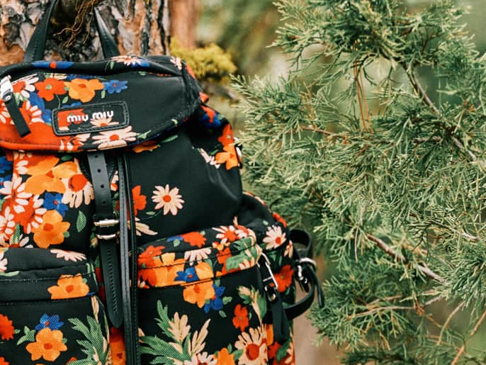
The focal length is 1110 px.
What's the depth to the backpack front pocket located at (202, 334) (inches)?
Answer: 37
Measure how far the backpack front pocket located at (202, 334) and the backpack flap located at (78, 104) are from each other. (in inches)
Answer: 9
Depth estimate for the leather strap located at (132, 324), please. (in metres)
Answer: 0.92
